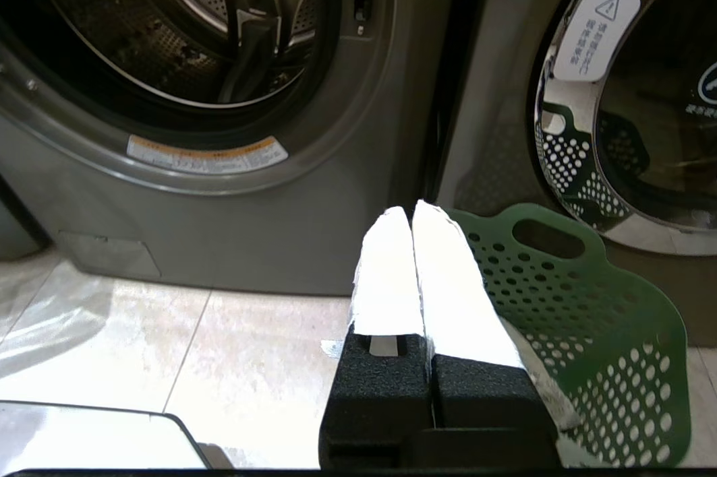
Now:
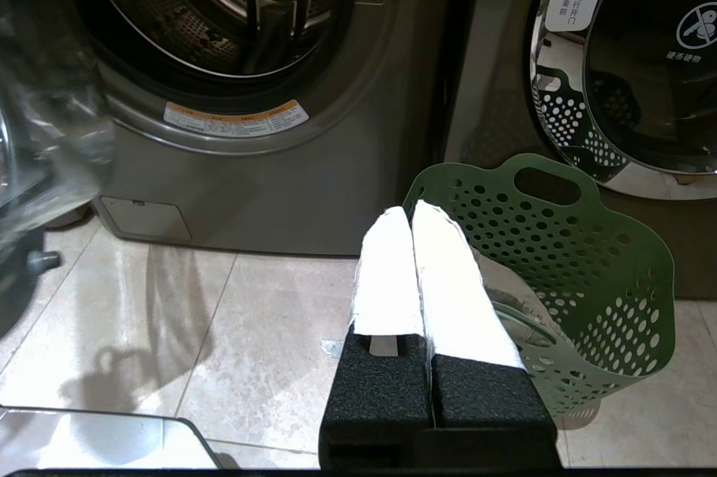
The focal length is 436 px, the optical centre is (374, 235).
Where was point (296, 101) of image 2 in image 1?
[274, 138]
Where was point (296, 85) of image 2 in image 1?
[274, 121]
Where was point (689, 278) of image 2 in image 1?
[692, 327]
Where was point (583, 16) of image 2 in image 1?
[596, 68]
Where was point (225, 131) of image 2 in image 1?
[196, 167]
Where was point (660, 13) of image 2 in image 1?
[682, 65]
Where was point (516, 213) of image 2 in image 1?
[513, 263]
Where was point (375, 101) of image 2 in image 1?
[361, 142]
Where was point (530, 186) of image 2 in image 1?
[529, 237]
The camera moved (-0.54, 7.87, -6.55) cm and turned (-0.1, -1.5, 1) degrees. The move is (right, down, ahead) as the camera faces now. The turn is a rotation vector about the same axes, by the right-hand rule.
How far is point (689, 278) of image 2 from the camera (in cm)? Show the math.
Same point in image 1: (692, 327)
Lens distortion: small
Corrected for the turn = (692, 327) rotated by (0.1, 1.5, -1) degrees = (711, 322)
Parallax in y = 322 − 278 = 44 px
Pixels from centre = 322 − 235 = 87 px
Depth = (focal length × move down − pixels from centre × move ahead) ÷ parallax = (436 × 7.87 − 87 × (-6.55)) ÷ 44 = (3431.32 − (-569.85)) ÷ 44 = 4001.17 ÷ 44 = 90.9 cm
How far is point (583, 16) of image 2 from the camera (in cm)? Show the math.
Same point in image 1: (596, 68)
Lens distortion: small
Corrected for the turn = (596, 68) rotated by (0.1, 1.5, -1) degrees = (608, 61)
Parallax in y = 61 − 16 = 45 px
Pixels from centre = 61 − 235 = -174 px
Depth = (focal length × move down − pixels from centre × move ahead) ÷ parallax = (436 × 7.87 − (-174) × (-6.55)) ÷ 45 = (3431.32 − 1139.7) ÷ 45 = 2291.62 ÷ 45 = 50.9 cm
